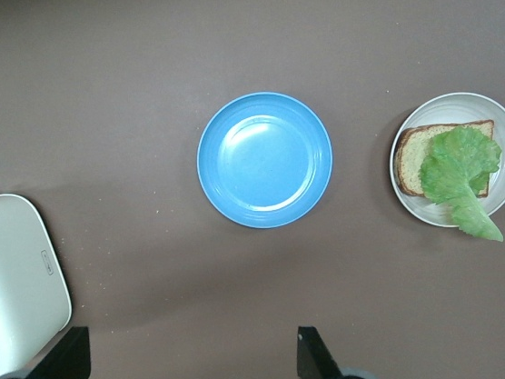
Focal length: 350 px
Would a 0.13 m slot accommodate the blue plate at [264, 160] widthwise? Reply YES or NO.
NO

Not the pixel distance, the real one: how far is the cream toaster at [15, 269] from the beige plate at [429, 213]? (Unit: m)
0.591

